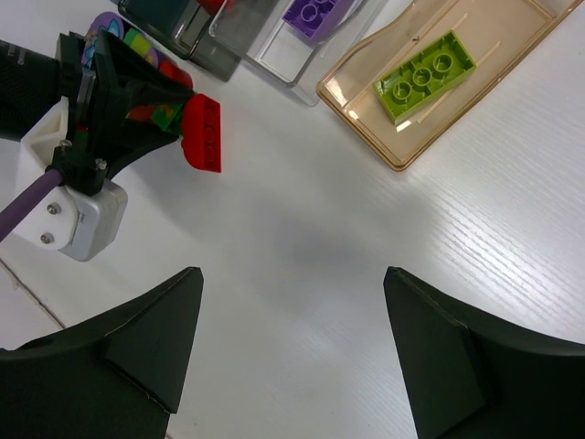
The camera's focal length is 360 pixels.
Q: sideways move needed to align with the green lego at (443, 64)?
A: Around 10.8 centimetres right.
Q: Is the gripper going to be short of the green lego at (443, 64) even after moving 10 centimetres in the direction it points? (yes/no)
A: Yes.
